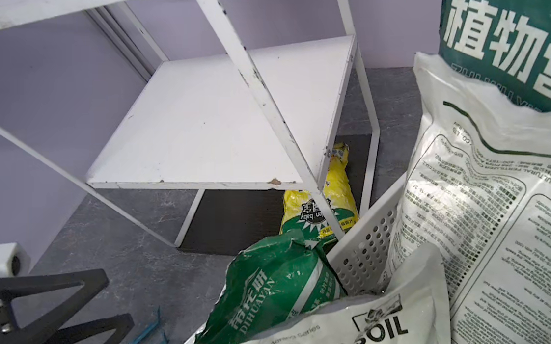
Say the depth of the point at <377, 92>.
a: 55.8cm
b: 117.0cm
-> a
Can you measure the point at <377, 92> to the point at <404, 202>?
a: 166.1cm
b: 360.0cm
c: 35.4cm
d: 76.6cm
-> c
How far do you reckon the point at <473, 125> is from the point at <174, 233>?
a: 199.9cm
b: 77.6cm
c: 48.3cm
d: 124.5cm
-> c
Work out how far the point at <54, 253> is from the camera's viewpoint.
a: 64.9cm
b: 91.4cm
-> a
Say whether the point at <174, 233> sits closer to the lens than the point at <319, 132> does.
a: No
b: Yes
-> a
